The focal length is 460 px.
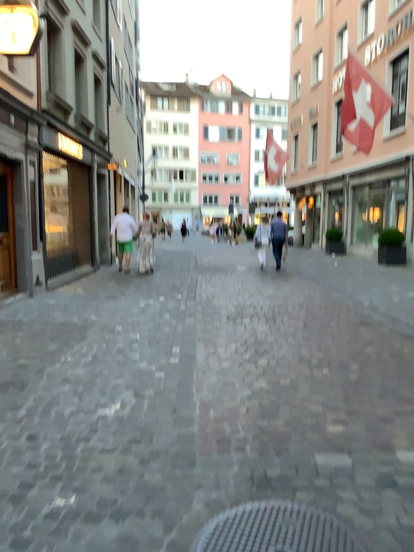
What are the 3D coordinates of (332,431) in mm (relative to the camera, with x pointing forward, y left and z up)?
(2879, -791, -1013)

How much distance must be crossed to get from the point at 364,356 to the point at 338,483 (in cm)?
189

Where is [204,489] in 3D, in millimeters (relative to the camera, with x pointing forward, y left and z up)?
(2258, 6, -1082)

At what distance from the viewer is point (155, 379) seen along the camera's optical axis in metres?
3.91

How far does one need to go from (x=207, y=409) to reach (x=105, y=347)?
6.42 feet

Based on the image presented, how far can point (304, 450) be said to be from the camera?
104 inches

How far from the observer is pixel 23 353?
14.9 feet

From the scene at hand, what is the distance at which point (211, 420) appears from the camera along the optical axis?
305 cm

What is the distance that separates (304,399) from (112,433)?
4.48 feet

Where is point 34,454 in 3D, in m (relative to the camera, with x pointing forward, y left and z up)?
(2.59, 0.97, -1.04)

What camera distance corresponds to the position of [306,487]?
2.24 meters

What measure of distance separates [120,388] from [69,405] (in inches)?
20.1

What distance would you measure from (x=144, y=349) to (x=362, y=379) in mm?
2181

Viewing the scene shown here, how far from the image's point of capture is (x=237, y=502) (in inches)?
83.8

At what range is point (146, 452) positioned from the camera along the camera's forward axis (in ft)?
8.70

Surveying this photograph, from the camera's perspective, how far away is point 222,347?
14.7ft

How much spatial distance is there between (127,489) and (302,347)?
239 cm

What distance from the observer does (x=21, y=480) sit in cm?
237
